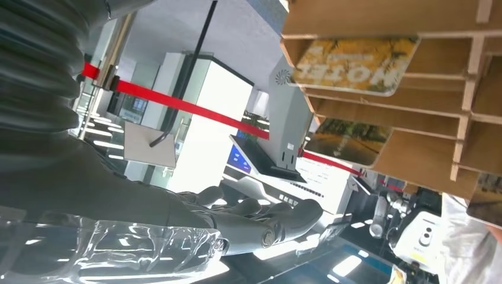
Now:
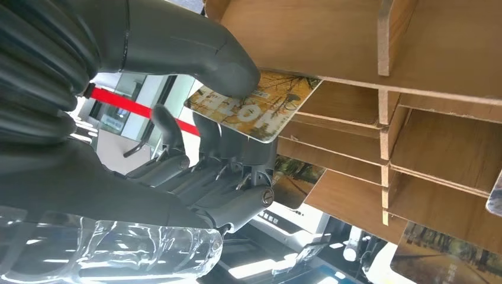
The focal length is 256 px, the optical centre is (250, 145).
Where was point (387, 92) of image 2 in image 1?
[483, 38]
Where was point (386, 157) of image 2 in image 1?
[468, 107]
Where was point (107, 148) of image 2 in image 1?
[134, 138]
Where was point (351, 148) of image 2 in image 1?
[428, 103]
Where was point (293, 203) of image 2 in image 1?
[367, 161]
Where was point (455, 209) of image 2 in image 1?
out of view
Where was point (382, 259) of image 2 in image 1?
[409, 234]
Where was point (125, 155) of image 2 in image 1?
[151, 145]
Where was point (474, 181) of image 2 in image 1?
out of view
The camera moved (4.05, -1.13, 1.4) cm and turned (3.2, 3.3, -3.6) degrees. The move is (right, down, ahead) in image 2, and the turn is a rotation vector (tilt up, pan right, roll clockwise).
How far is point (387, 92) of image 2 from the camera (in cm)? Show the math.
Same point in image 1: (483, 38)
Lens distortion: small
Without the rotation = (483, 38) rotated by (-3.2, -3.3, 3.6) degrees = (459, 72)
Shift in x = 459 - 387 = 72 px
Pixels from centre = 459 - 250 = 209 px
Depth = (focal length × move right - pixels from centre × move ahead) / shift = (256 × 4.05 - 209 × 1.4) / 72 = (1036.8 - 292.6) / 72 = 744.2 / 72 = 10.3 cm
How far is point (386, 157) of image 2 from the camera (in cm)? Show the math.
Same point in image 1: (468, 107)
Lens distortion: small
Without the rotation = (468, 107) rotated by (-3.2, -3.3, 3.6) degrees = (444, 135)
Shift in x = 444 - 386 = 58 px
Pixels from centre = 444 - 250 = 194 px
Depth = (focal length × move right - pixels from centre × move ahead) / shift = (256 × 4.05 - 194 × 1.4) / 58 = (1036.8 - 271.6) / 58 = 765.2 / 58 = 13.2 cm
